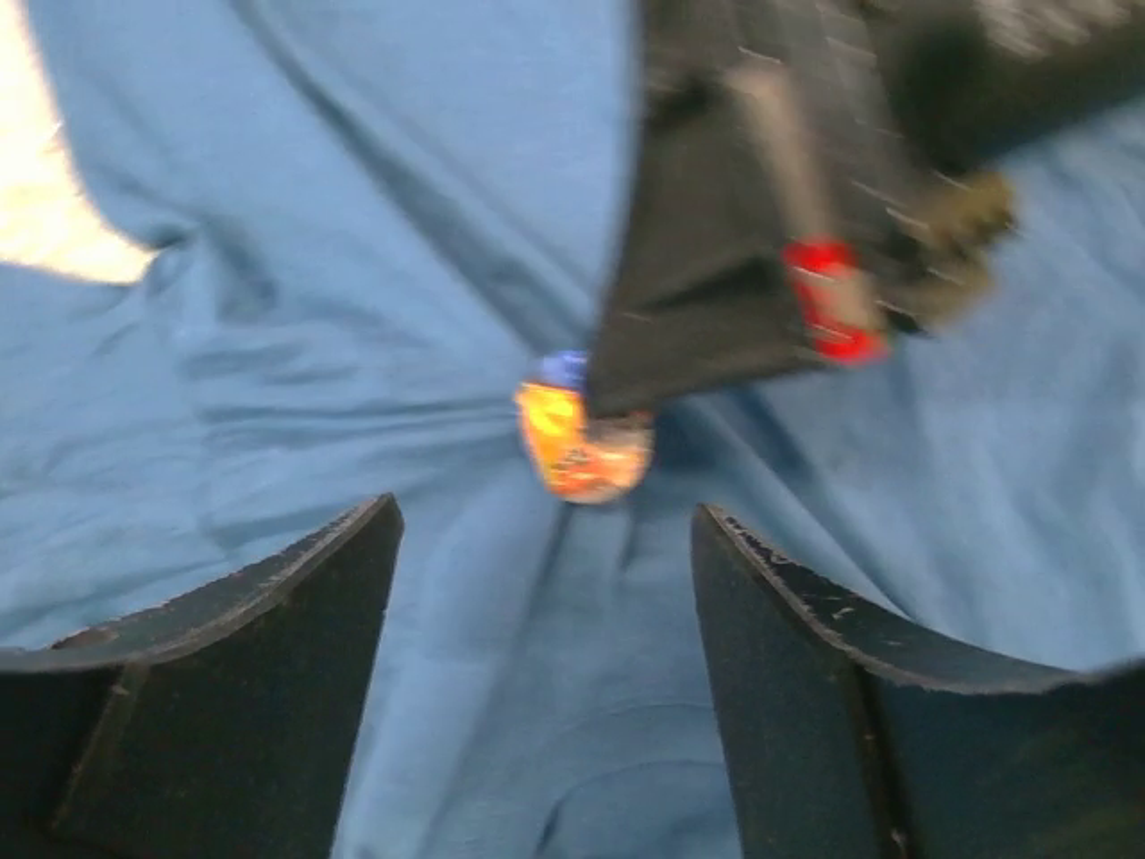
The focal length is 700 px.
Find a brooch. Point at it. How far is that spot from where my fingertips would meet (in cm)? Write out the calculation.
Where the fingertips would meet: at (542, 517), depth ~ 14.9 cm
Brooch: at (582, 442), depth ~ 19.6 cm
Forward = object depth - fingertip depth = 19.6 - 14.9 = 4.7 cm
Right of the fingertips ~ 0.9 cm
Down from the fingertips ~ -1.5 cm
Distance = sqrt(forward**2 + right**2 + down**2) = sqrt(4.7**2 + 0.9**2 + (-1.5)**2) = 5.0 cm
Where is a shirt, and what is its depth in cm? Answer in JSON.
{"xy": [360, 235], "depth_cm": 25.6}
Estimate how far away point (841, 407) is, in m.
0.257
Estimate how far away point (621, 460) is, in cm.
19.0
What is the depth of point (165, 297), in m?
0.251
